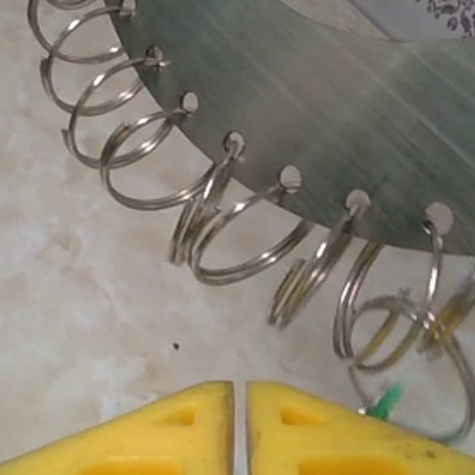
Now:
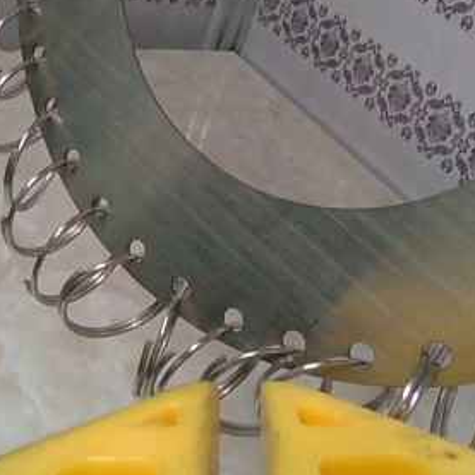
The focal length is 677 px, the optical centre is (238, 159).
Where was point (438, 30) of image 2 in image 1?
out of view
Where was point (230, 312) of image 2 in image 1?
moved
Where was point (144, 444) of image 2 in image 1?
on the gripper
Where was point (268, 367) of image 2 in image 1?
moved
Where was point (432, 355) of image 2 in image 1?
moved
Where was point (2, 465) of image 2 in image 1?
on the gripper
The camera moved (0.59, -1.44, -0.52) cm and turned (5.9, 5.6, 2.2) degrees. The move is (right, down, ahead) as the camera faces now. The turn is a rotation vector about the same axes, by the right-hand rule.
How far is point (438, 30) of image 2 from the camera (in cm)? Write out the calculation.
In image 1: out of view, so can't triangulate
Depth by eye ~ 69.9 cm
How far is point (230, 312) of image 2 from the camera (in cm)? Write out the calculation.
In image 1: it moved, so can't triangulate
Depth by eye ~ 11.6 cm
